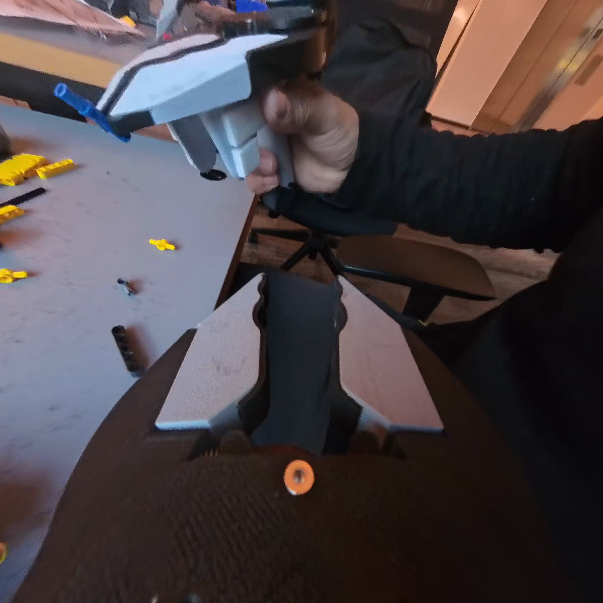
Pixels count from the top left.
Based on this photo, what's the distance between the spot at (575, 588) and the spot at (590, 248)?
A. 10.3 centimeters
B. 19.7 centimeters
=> B
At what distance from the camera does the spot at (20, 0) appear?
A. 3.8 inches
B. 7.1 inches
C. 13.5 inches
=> C
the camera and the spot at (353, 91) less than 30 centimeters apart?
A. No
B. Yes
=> A
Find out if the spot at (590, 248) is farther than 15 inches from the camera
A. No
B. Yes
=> A
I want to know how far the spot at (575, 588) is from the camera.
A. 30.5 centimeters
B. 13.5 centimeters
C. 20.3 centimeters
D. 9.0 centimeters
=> B
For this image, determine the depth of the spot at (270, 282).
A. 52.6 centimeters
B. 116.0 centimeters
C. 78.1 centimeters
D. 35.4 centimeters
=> D
